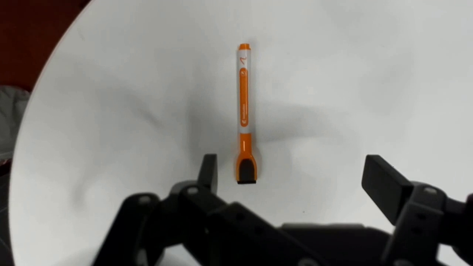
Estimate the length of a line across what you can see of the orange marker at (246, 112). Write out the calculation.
True span: about 11.9 cm
Edges: (246, 43), (246, 183)
Span in the image = 183 - 43 = 140 px
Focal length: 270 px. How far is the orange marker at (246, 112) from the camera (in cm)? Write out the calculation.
Distance from the camera = focal length * true span / span in the image = 270 * 11.9 / 140 = 22.9 cm
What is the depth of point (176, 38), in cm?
22.4
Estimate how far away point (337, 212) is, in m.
0.258
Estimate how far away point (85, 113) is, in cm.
23.2
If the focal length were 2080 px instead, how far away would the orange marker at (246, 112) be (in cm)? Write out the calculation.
Distance from the camera = focal length * true span / span in the image = 2080 * 11.9 / 140 = 176.8 cm
